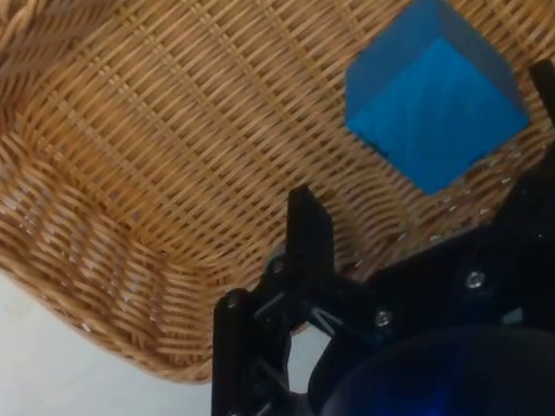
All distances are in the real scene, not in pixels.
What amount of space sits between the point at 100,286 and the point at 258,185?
95 mm

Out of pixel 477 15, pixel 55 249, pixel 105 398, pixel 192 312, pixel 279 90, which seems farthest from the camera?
pixel 105 398

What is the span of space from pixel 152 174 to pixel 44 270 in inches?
2.70

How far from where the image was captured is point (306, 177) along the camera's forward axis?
0.34 meters

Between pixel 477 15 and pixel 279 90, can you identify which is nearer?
pixel 477 15

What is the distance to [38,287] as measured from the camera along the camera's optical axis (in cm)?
33.3

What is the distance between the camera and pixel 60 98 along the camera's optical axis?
1.097ft

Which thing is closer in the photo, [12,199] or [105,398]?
[12,199]

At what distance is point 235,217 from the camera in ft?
1.18

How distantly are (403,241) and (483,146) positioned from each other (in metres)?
0.07

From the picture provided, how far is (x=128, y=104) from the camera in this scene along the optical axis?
13.07 inches

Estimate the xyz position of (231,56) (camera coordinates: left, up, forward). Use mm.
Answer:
(20, 67, 313)

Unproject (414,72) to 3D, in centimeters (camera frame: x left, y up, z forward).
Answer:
(-4.9, 4.9, 25.1)

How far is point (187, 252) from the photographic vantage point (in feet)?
1.23

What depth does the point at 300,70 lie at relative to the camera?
31.2 centimetres

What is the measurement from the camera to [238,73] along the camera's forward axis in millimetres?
315

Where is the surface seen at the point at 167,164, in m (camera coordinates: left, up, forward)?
(0.054, 0.022, 0.347)

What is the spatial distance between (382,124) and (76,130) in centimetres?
15.8

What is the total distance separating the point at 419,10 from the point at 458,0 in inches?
1.01

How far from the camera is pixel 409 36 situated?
10.48 inches

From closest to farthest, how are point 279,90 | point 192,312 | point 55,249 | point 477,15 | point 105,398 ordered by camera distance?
point 477,15
point 279,90
point 55,249
point 192,312
point 105,398

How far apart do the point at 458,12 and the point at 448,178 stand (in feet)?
0.23

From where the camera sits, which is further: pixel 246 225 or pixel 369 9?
pixel 246 225
